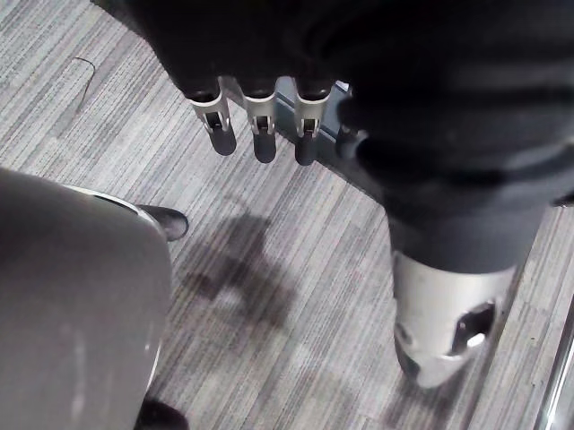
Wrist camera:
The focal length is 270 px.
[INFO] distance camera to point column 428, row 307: 9.6 cm
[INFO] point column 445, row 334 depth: 10.2 cm
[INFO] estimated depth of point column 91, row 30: 50.7 cm
